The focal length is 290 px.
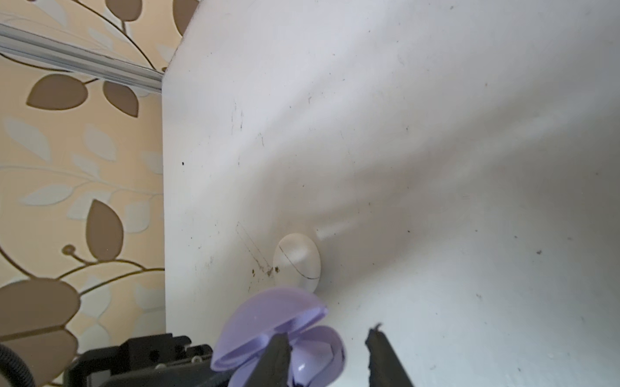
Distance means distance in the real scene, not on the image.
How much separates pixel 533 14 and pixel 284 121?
206 mm

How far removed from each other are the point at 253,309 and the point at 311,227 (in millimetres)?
136

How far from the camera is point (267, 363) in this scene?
7.9 cm

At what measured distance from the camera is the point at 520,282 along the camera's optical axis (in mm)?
135

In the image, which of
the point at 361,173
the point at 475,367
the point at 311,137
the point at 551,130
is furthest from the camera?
the point at 311,137

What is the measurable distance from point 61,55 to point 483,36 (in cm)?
75.1

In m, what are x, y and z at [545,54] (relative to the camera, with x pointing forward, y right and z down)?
(0.129, 0.112, -0.062)

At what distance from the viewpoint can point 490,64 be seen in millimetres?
147

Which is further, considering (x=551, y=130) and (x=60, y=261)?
(x=60, y=261)

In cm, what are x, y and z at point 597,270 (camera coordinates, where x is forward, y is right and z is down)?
(11.4, 11.8, 3.0)

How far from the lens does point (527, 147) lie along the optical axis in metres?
0.134

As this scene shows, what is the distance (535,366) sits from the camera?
130mm

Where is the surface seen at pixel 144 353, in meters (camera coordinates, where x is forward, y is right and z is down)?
(0.168, -0.089, 0.081)

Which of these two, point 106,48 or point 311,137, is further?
point 106,48

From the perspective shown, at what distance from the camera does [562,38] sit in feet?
0.408

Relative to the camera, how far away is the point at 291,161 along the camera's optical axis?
0.912ft

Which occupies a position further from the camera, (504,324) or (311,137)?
(311,137)

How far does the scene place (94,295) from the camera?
0.543 m

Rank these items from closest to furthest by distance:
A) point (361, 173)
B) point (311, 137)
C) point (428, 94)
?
point (428, 94) → point (361, 173) → point (311, 137)

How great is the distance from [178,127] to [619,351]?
59.2 cm

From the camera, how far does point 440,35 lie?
0.169 metres

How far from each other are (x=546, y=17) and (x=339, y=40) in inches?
5.65

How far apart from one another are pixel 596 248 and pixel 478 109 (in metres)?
0.079
